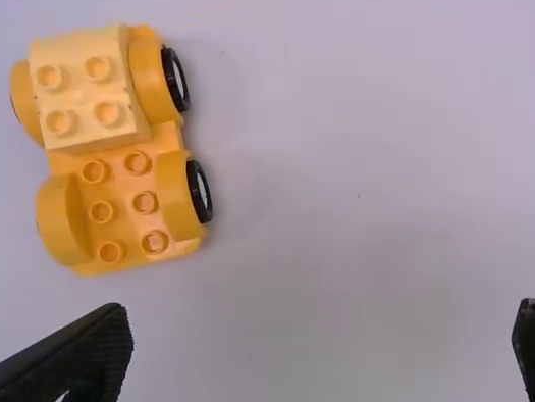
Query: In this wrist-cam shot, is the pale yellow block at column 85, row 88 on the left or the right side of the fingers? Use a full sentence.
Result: To reach the pale yellow block at column 85, row 88, the hand has to go left.
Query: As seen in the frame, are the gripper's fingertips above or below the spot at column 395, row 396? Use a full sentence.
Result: In the frame, the gripper's fingertips are above the spot at column 395, row 396.
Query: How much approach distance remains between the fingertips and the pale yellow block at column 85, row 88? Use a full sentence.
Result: The pale yellow block at column 85, row 88 lies ahead of the gripper tips, along the gripper axis, by 0.068 m.
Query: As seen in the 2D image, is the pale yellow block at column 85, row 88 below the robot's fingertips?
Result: No.
